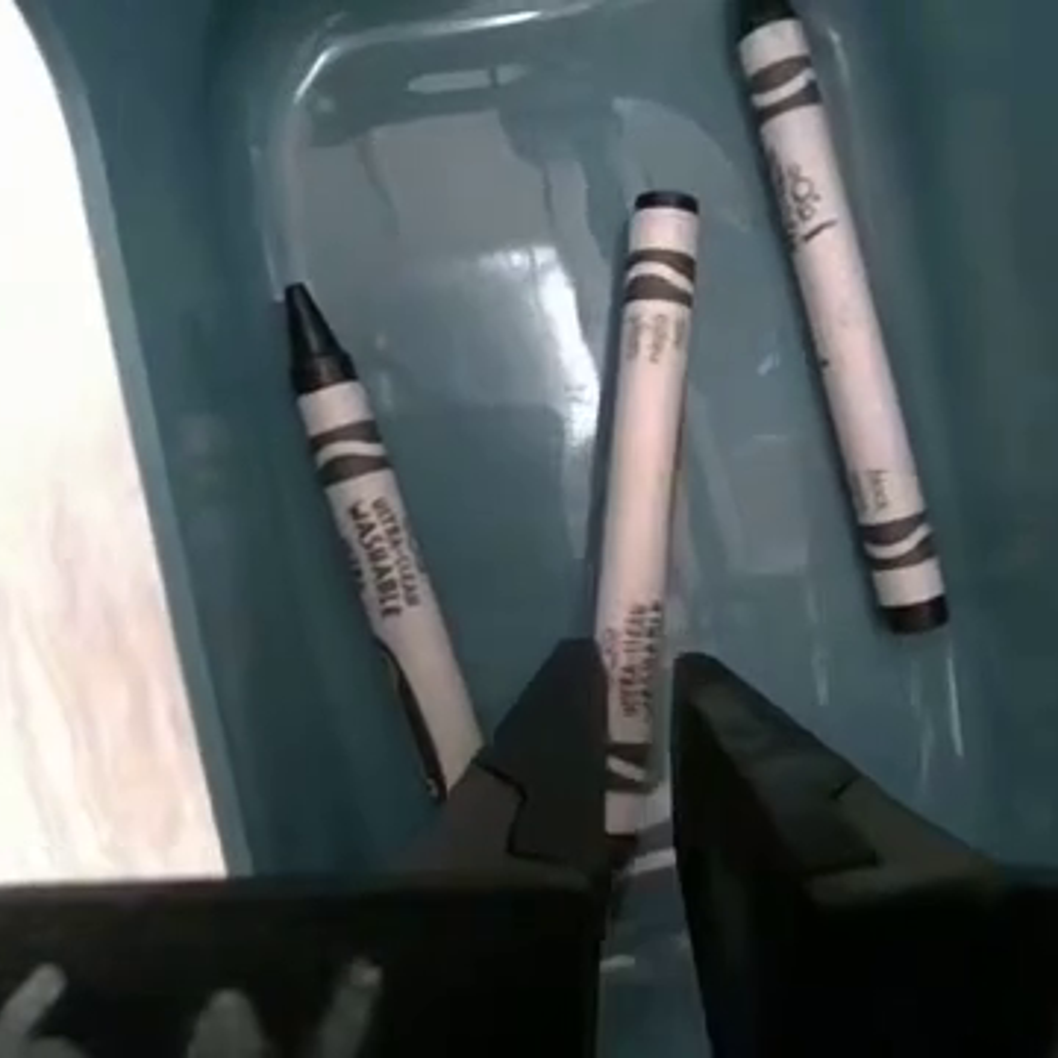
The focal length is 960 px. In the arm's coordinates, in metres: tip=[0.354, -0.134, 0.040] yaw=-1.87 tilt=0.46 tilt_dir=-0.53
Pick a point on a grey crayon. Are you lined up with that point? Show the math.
Grey crayon: at (633, 515)
Spot straight below the gripper: (620, 683)
Offset right in the picture: about 0.001 m
Offset up in the picture: about 0.021 m
Picture right, in the arm's axes = (cos(yaw), sin(yaw)) = (cos(-1.87), sin(-1.87)) = (-0.295, -0.956)
Picture up, in the arm's axes = (-sin(yaw), cos(yaw)) = (0.956, -0.295)
Move = offset right * picture right + offset up * picture up = 0.001 * (-0.295, -0.956) + 0.021 * (0.956, -0.295) = (0.020, -0.007) m
New position = tip + move = (0.354, -0.134) + (0.020, -0.007) = (0.374, -0.141) m
Length of the move = sqrt(0.020^2 + (-0.007)^2) = 0.021 m
Lined up (within 0.02 m)? 0.021 >= 0.02, so no
